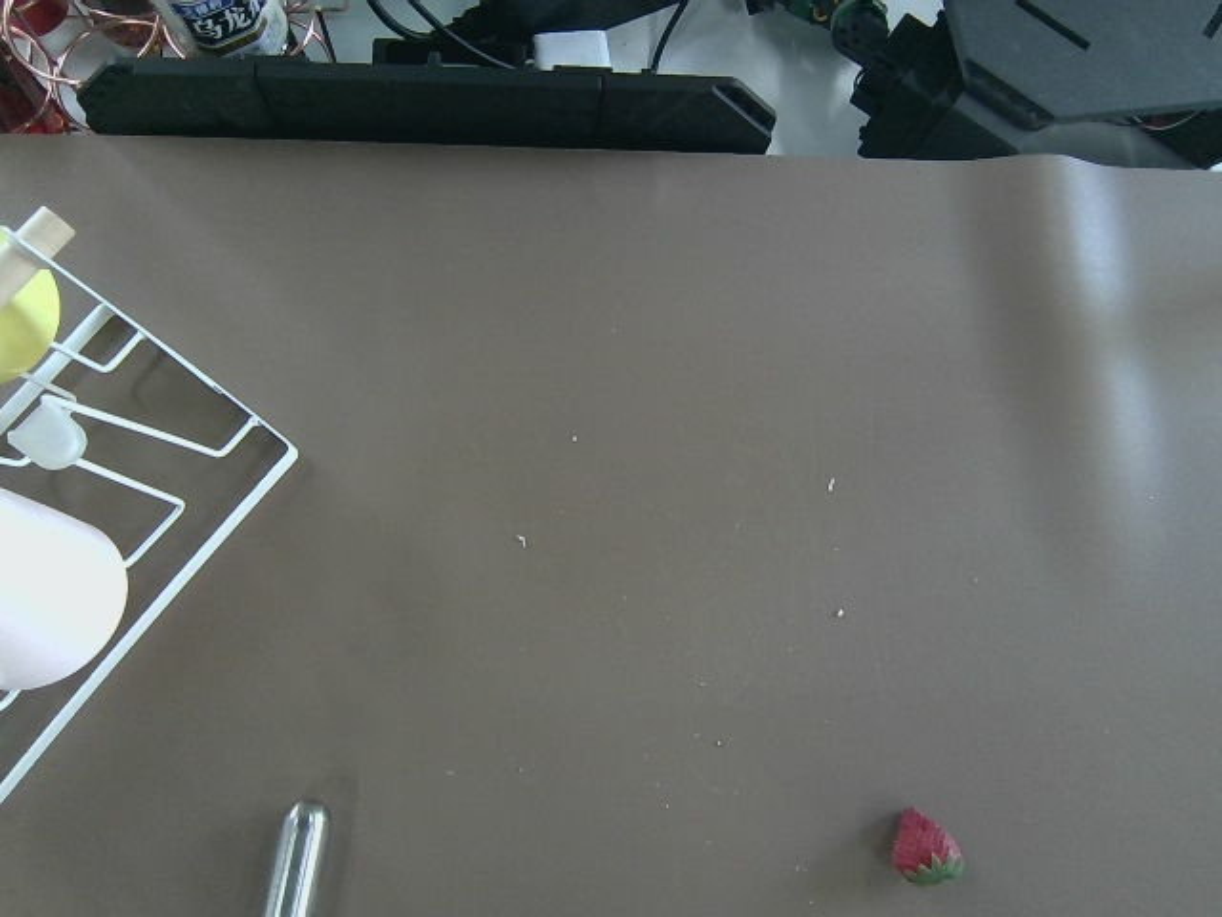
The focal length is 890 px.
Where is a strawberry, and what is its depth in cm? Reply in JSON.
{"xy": [927, 854], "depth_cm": 44.0}
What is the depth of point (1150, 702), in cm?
49.1
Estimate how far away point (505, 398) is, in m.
0.493
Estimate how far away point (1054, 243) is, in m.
0.541
